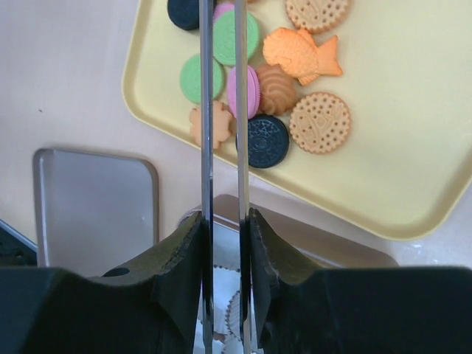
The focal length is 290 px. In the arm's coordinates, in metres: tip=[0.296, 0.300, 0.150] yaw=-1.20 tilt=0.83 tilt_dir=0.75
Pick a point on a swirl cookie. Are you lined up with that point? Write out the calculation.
Swirl cookie: at (276, 84)
Where the gripper would land if lowered straight down: (280, 186)
Error right in the picture ≈ 0.001 m
Error up in the picture ≈ 0.082 m
Picture right, in the arm's axes = (cos(yaw), sin(yaw)) = (cos(-1.20), sin(-1.20)) = (0.362, -0.932)
Picture up, in the arm's axes = (-sin(yaw), cos(yaw)) = (0.932, 0.362)
Move = error right · picture right + error up · picture up = 0.001 · (0.362, -0.932) + 0.082 · (0.932, 0.362) = (0.077, 0.029) m
Goal = tip + move = (0.296, 0.300) + (0.077, 0.029) = (0.373, 0.329) m
Length of the move = √(0.077² + 0.029²) = 0.082 m
Lined up (within 0.02 m)? 0.082 ≥ 0.02, so no
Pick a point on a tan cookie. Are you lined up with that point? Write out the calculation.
Tan cookie: at (320, 118)
Where the gripper would land if lowered straight down: (280, 186)
Error right in the picture ≈ 0.033 m
Error up in the picture ≈ 0.056 m
Picture right, in the arm's axes = (cos(yaw), sin(yaw)) = (cos(-1.20), sin(-1.20)) = (0.362, -0.932)
Picture up, in the arm's axes = (-sin(yaw), cos(yaw)) = (0.932, 0.362)
Move = error right · picture right + error up · picture up = 0.033 · (0.362, -0.932) + 0.056 · (0.932, 0.362) = (0.064, -0.010) m
Goal = tip + move = (0.296, 0.300) + (0.064, -0.010) = (0.360, 0.290) m
Length of the move = √(0.064² + (-0.010)²) = 0.065 m
Lined up (within 0.02 m)? 0.065 ≥ 0.02, so no
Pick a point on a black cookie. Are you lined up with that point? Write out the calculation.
Black cookie: at (268, 133)
Where the gripper would land if lowered straight down: (280, 186)
Error right in the picture ≈ -0.009 m
Error up in the picture ≈ 0.045 m
Picture right, in the arm's axes = (cos(yaw), sin(yaw)) = (cos(-1.20), sin(-1.20)) = (0.362, -0.932)
Picture up, in the arm's axes = (-sin(yaw), cos(yaw)) = (0.932, 0.362)
Move = error right · picture right + error up · picture up = -0.009 · (0.362, -0.932) + 0.045 · (0.932, 0.362) = (0.039, 0.025) m
Goal = tip + move = (0.296, 0.300) + (0.039, 0.025) = (0.335, 0.325) m
Length of the move = √(0.039² + 0.025²) = 0.046 m
Lined up (within 0.02 m)? 0.046 ≥ 0.02, so no
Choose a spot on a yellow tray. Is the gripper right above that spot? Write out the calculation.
Yellow tray: at (400, 172)
Where the gripper would land if lowered straight down: (280, 186)
Error right in the picture ≈ 0.094 m
Error up in the picture ≈ 0.013 m
Picture right, in the arm's axes = (cos(yaw), sin(yaw)) = (cos(-1.20), sin(-1.20)) = (0.362, -0.932)
Picture up, in the arm's axes = (-sin(yaw), cos(yaw)) = (0.932, 0.362)
Move = error right · picture right + error up · picture up = 0.094 · (0.362, -0.932) + 0.013 · (0.932, 0.362) = (0.046, -0.083) m
Goal = tip + move = (0.296, 0.300) + (0.046, -0.083) = (0.342, 0.217) m
Length of the move = √(0.046² + (-0.083)²) = 0.095 m
Lined up (within 0.02 m)? 0.095 ≥ 0.02, so no
